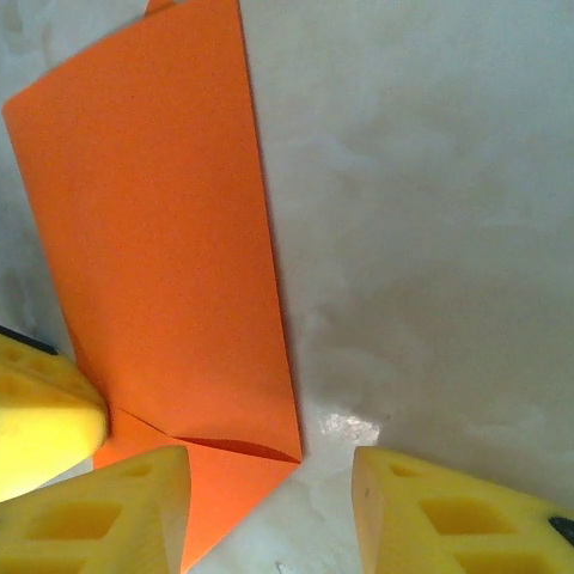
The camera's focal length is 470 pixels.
* **the orange paper at (x=134, y=138) horizontal side vs hand:** Left
* **gripper advance to level with the orange paper at (x=134, y=138):** 6 cm
